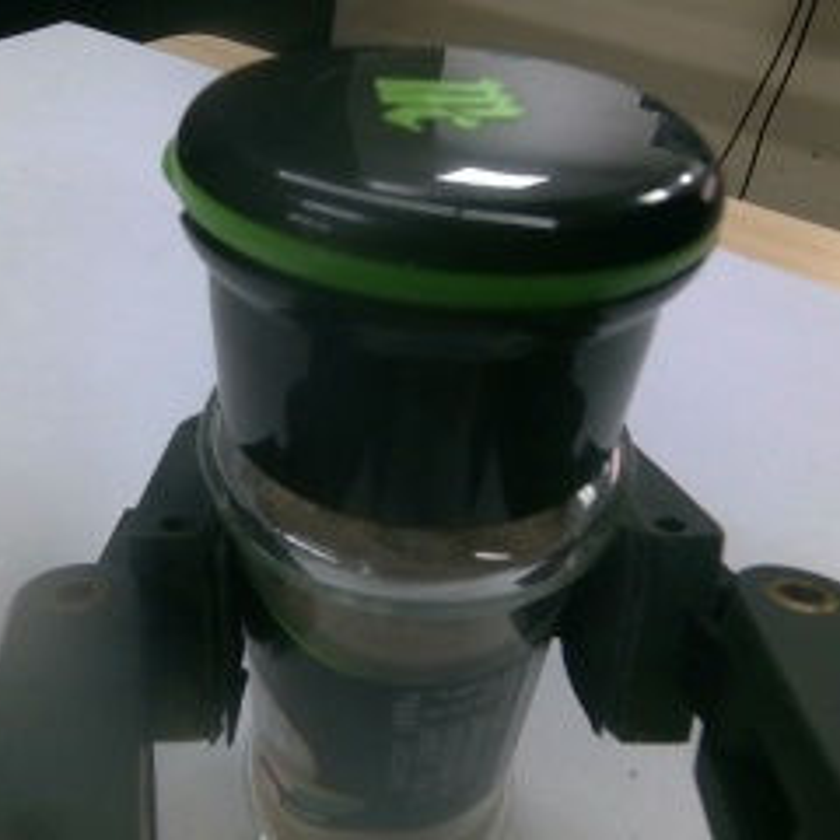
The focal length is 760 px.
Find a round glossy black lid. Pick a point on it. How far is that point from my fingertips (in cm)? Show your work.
Where the fingertips would meet: at (381, 463), depth ≈ 11.2 cm
Round glossy black lid: at (439, 176), depth ≈ 4.6 cm
Ahead = object depth − fingertip depth = 4.6 − 11.2 = -6.6 cm
Right of the fingertips ≈ -0.2 cm
Down from the fingertips ≈ -2.1 cm
Distance = √(ahead² + right² + down²) = √((-6.6)² + (-0.2)² + (-2.1)²) = 6.9 cm
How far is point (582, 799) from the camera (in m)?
0.13
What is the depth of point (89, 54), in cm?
40.9
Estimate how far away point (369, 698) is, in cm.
7.2
